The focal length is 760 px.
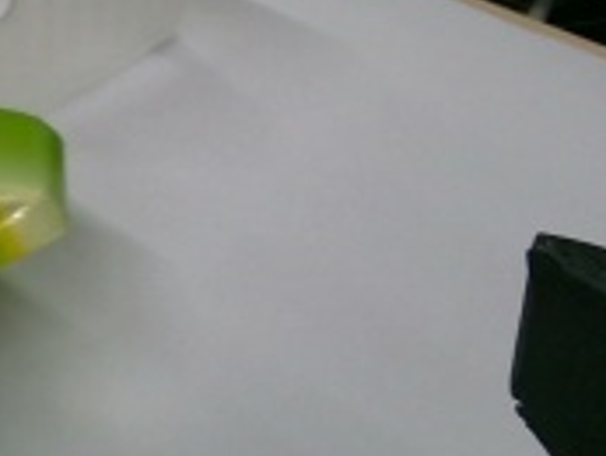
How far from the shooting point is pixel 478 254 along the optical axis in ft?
0.974

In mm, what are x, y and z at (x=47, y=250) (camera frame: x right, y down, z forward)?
(-87, 8, 249)

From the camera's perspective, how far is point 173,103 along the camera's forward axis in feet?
1.064

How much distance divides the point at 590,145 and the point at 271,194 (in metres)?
0.159

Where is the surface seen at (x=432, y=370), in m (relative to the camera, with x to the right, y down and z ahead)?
(0.039, 0.044, 0.250)

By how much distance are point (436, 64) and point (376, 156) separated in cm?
9.1

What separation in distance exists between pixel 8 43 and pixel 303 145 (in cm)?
12.7

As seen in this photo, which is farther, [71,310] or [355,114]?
[355,114]

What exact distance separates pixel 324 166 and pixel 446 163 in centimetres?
5.5

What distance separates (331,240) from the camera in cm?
28.4

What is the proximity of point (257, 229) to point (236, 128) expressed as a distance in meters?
0.061

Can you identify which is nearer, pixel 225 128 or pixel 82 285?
pixel 82 285

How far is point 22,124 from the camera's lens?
0.690ft

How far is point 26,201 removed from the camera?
189 mm

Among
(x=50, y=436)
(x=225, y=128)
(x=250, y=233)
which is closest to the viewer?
(x=50, y=436)

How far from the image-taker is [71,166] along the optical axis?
0.281 metres

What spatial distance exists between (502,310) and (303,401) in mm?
86

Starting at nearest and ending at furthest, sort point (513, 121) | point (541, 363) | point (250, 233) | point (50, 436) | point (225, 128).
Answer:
1. point (541, 363)
2. point (50, 436)
3. point (250, 233)
4. point (225, 128)
5. point (513, 121)

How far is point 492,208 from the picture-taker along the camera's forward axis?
1.047ft

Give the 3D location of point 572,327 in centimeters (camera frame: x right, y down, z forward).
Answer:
(3.0, 1.1, 9.2)

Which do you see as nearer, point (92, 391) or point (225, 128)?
point (92, 391)

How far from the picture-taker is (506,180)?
334mm

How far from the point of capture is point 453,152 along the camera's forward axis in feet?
1.122
